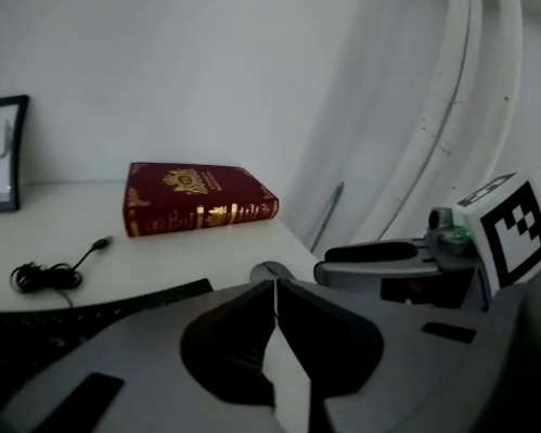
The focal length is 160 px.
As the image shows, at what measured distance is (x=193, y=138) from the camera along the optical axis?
320 mm

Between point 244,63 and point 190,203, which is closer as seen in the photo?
point 190,203

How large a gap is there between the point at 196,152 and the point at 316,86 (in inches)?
15.69

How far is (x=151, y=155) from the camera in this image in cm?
28.9

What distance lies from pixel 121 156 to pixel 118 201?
0.328 ft

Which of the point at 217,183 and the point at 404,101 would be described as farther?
the point at 404,101

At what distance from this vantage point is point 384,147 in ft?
1.896

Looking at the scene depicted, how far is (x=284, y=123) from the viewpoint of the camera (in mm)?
425

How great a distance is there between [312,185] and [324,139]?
0.205m

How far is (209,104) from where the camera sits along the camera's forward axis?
29.1 cm

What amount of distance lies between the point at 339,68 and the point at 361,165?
0.436m

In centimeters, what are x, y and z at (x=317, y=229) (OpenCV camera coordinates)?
(26.9, 7.8, 93.3)

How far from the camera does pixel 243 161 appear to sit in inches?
16.99

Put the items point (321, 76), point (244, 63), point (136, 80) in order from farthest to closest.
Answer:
point (321, 76) > point (244, 63) > point (136, 80)

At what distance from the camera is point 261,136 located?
1.356 ft

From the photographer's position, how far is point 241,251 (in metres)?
0.258

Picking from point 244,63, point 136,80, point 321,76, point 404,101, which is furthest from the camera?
point 404,101

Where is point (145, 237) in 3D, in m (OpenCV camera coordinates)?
(-0.182, 0.035, 0.208)

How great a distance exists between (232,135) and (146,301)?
0.370m

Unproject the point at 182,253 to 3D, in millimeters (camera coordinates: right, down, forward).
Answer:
(-123, 54, 215)

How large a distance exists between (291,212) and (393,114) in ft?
2.044

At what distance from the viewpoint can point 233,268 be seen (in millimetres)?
227

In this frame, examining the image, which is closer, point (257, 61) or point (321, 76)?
point (257, 61)
